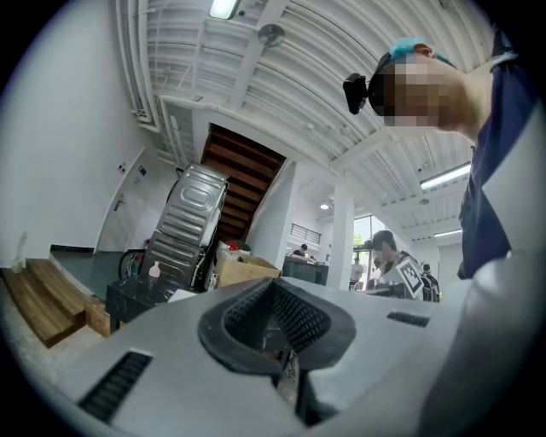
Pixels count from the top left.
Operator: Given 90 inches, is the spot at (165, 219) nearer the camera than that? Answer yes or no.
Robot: Yes
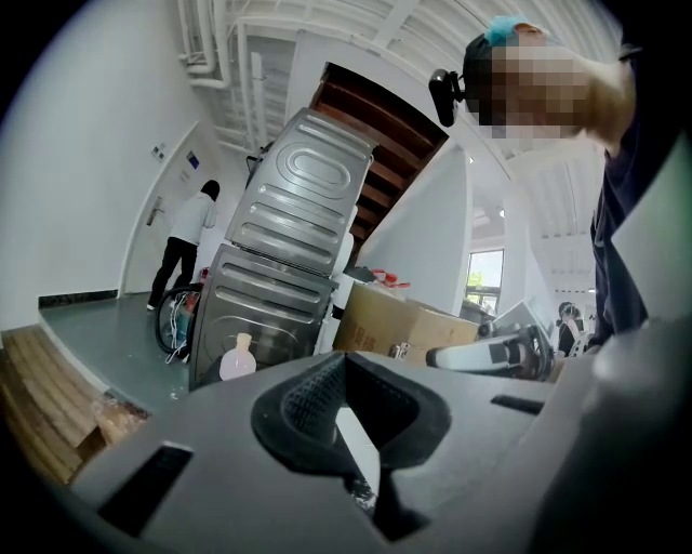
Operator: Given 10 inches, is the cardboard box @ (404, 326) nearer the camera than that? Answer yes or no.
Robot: No
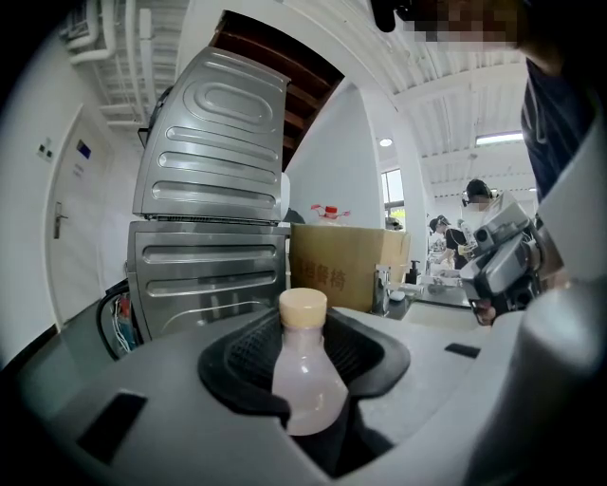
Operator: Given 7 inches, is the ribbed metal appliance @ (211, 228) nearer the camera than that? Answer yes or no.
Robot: No
